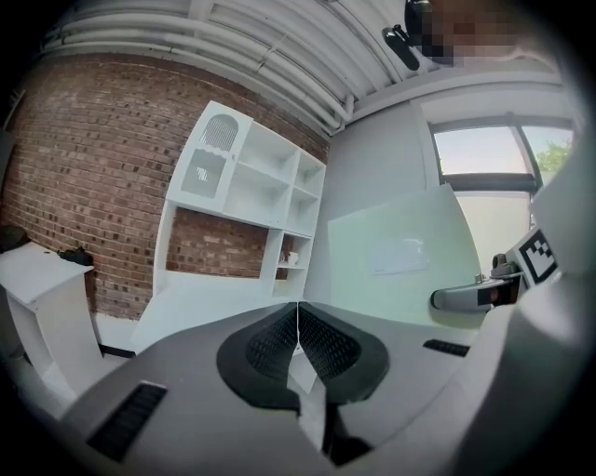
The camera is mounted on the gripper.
In this image, the depth of point [323, 206] is roughly 61.3 in.
The picture puts point [329, 212] at a depth of 58.4 in.
The z-distance from the camera to point [185, 174] is 22.3 in.
Going straight from point [345, 230] to point [216, 127] covers 35.4 in.
